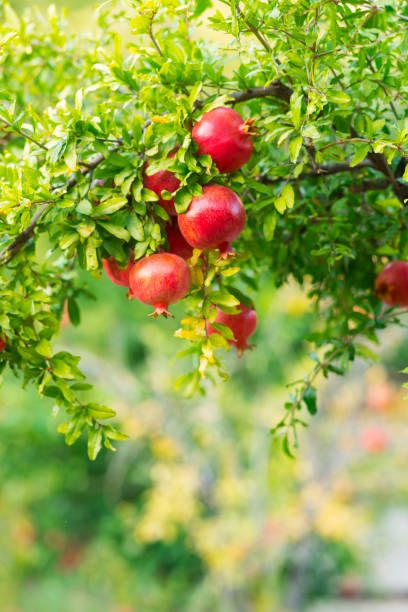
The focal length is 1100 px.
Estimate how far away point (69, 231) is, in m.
1.380
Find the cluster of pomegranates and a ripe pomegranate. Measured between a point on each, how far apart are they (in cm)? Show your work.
Cluster of pomegranates: pixel (195, 225), depth: about 133.3 cm
Ripe pomegranate: pixel (213, 219), depth: about 132.1 cm
Gap in the image plane: about 2.3 cm
Depth gap = 133.3 - 132.1 = 1.2 cm
Distance = sqrt(gap in the image plane^2 + depth gap^2) = sqrt(2.3^2 + 1.2^2) = 2.6 cm
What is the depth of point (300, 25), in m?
1.374
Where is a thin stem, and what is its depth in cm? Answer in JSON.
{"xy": [344, 142], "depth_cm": 135.4}
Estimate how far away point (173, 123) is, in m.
1.363
